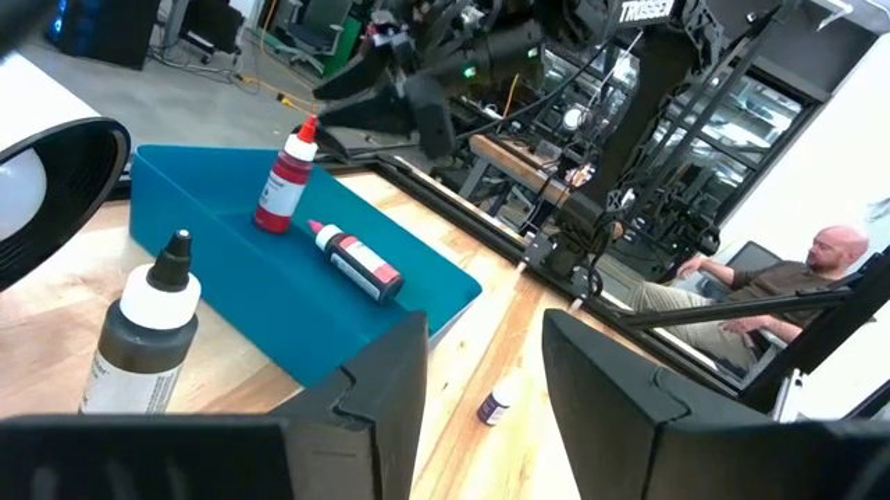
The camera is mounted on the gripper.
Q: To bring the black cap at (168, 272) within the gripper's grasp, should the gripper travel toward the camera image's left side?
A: Yes
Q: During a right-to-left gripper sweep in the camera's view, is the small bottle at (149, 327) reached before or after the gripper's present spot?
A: After
